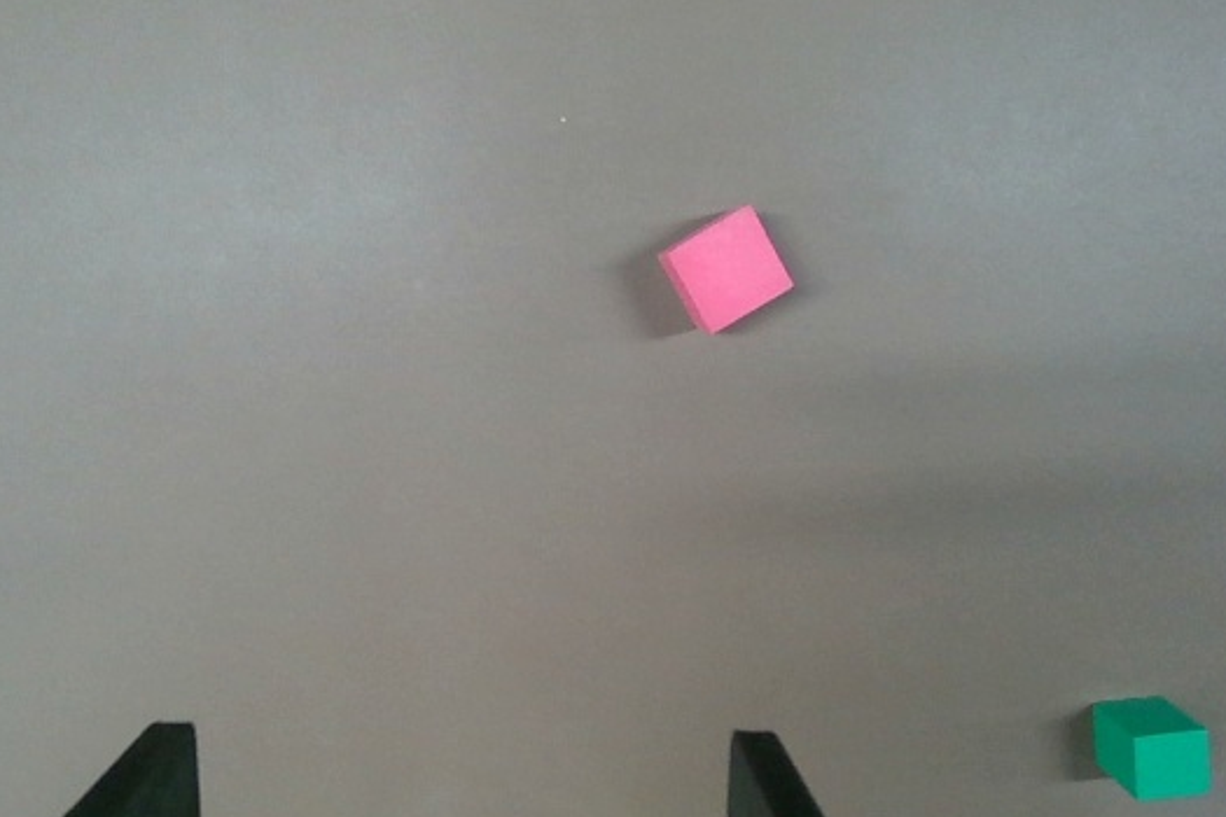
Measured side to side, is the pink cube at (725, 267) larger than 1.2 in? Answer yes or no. Yes
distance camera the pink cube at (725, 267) 56.6 cm
